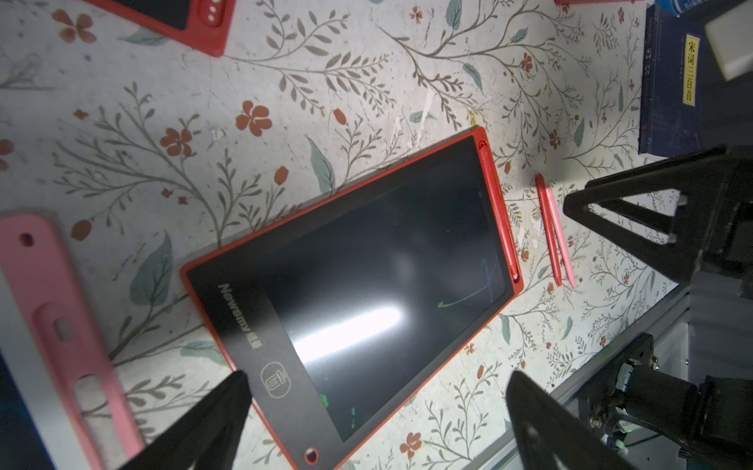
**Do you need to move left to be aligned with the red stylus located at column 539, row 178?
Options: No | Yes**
No

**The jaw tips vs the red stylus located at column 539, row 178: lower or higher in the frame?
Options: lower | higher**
lower

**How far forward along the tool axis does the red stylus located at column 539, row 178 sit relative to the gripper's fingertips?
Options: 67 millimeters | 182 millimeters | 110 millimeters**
182 millimeters

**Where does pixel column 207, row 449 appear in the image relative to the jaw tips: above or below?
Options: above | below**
below

